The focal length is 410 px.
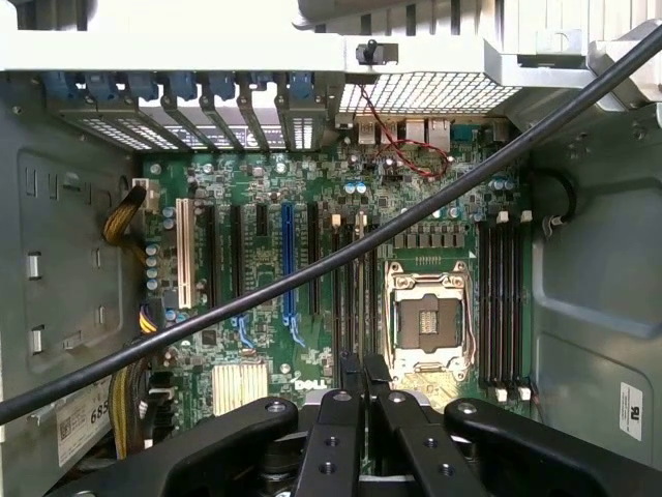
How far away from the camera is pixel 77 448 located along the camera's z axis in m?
0.244

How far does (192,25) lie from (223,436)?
0.354 meters

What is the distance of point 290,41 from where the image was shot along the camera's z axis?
180 mm

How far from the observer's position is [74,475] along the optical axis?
24.5 cm

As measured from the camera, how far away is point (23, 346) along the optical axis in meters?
0.197

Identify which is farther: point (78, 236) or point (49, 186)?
point (78, 236)

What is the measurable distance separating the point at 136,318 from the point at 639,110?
14.09 inches

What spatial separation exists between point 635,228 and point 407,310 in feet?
0.550

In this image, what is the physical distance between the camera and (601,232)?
267mm

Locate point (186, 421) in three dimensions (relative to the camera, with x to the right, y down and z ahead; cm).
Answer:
(-11.9, 14.0, 33.4)

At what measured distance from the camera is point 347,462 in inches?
3.07

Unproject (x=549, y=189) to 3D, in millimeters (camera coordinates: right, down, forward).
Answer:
(174, -50, 321)

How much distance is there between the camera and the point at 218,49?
0.584ft

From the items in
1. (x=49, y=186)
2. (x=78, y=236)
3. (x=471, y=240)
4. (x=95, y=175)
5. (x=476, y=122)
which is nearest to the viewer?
(x=49, y=186)

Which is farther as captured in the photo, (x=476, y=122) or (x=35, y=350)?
(x=476, y=122)

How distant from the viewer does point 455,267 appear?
1.127 ft

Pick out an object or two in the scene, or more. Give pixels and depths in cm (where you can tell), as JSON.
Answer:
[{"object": "black cable", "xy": [306, 274]}, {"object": "ram", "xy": [358, 290], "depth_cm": 33.8}, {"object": "socket", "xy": [426, 317], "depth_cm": 34.2}]

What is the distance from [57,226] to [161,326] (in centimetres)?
12.6
